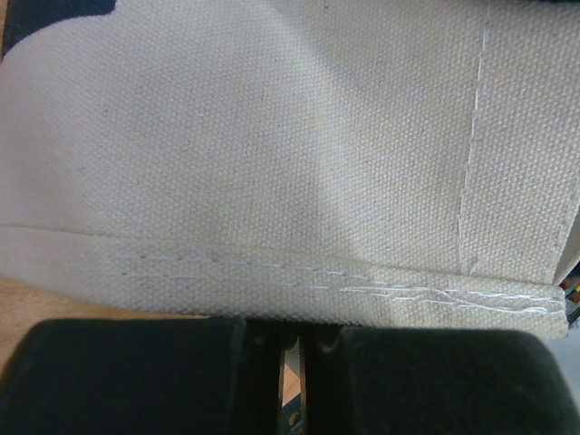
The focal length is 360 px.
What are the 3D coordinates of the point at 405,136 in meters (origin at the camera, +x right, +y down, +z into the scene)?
(0.020, -0.015, 0.063)

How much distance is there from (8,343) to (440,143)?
0.205 meters

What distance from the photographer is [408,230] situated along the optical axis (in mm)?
67

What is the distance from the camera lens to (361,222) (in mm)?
65

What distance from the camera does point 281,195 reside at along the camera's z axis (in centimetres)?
6.1

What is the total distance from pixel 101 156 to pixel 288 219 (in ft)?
0.109

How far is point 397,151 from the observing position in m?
0.064

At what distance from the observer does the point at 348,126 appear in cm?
6.4

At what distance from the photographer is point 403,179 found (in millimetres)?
65

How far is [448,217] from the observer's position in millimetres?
66

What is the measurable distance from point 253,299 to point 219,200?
18 mm

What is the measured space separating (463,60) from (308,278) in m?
0.046

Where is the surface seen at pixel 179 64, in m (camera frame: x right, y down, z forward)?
(-0.019, -0.026, 0.058)

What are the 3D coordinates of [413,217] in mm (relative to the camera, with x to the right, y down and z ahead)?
(22, -1, 67)

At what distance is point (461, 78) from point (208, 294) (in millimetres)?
57

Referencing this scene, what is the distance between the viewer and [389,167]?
6.5 centimetres

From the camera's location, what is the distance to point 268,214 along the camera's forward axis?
62 millimetres
